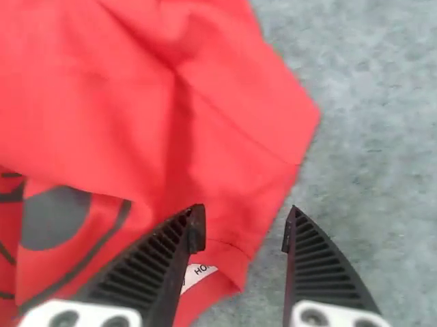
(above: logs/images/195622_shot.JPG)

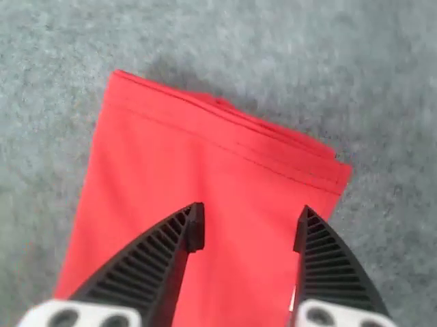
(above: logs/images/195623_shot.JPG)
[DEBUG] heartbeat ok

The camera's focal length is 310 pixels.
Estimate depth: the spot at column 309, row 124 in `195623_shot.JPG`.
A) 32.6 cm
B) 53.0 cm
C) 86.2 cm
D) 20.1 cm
D) 20.1 cm
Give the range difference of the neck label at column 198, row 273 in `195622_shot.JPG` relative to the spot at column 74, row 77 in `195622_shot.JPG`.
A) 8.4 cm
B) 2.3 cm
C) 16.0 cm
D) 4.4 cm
D) 4.4 cm
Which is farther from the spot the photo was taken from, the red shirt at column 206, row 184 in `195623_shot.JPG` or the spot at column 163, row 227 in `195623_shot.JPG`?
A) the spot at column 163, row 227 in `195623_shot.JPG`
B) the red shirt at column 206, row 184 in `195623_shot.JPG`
B) the red shirt at column 206, row 184 in `195623_shot.JPG`
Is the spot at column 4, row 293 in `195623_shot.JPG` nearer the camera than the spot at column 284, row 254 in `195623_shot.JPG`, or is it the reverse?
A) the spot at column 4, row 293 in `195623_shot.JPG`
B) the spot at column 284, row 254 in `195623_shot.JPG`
B) the spot at column 284, row 254 in `195623_shot.JPG`
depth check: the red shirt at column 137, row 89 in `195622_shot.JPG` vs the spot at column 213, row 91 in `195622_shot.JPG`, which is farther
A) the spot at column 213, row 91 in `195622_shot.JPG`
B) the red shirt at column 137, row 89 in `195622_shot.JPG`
A) the spot at column 213, row 91 in `195622_shot.JPG`
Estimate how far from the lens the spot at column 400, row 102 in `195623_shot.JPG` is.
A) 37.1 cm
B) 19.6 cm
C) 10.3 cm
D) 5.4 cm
B) 19.6 cm
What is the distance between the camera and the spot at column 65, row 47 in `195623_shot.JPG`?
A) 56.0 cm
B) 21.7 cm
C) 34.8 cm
B) 21.7 cm
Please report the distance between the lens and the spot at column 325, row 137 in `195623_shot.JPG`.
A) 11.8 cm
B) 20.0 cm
B) 20.0 cm
